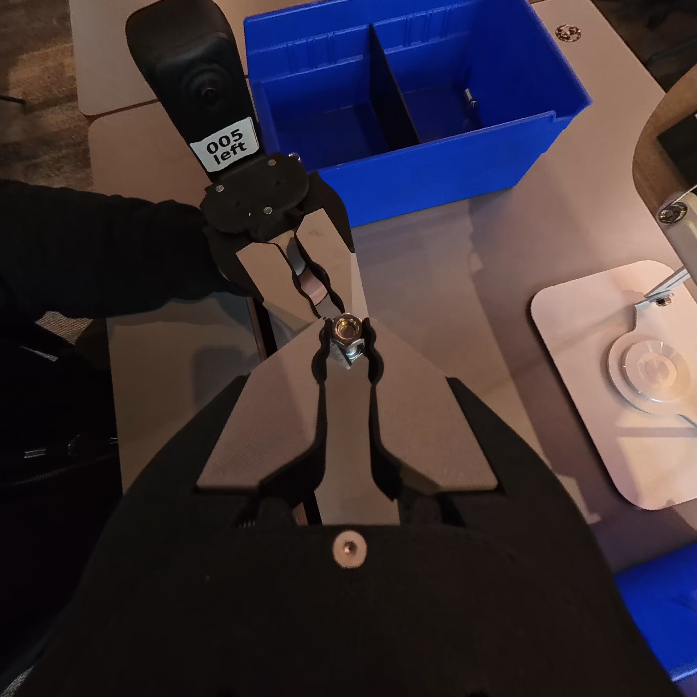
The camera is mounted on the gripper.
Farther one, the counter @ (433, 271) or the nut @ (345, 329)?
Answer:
the counter
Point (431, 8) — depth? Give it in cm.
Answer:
approximately 32.8 cm
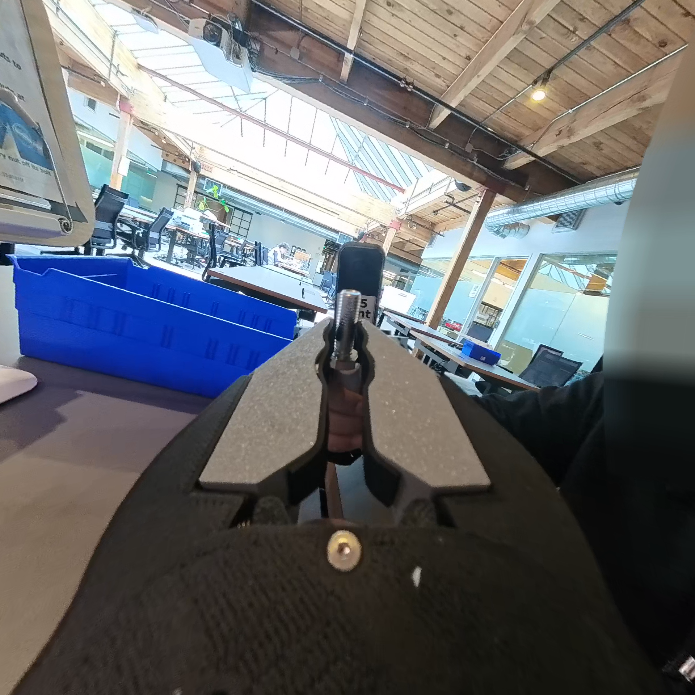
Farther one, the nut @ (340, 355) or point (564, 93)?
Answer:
point (564, 93)
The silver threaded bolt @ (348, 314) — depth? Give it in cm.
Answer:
approximately 12.9 cm
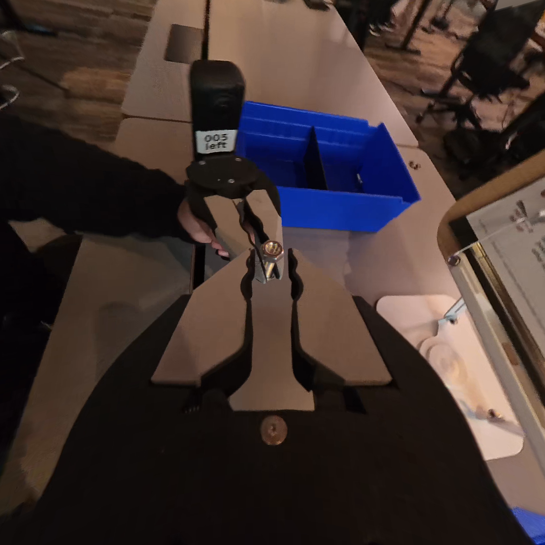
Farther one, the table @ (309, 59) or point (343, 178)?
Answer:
the table @ (309, 59)
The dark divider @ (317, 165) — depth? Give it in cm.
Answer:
approximately 42.6 cm
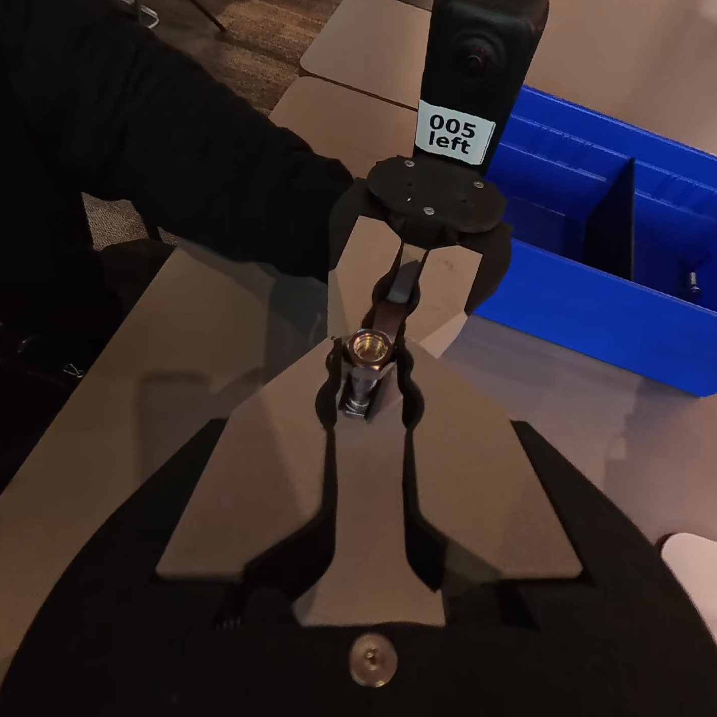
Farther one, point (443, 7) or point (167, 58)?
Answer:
point (167, 58)
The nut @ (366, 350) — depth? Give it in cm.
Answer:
approximately 14.2 cm
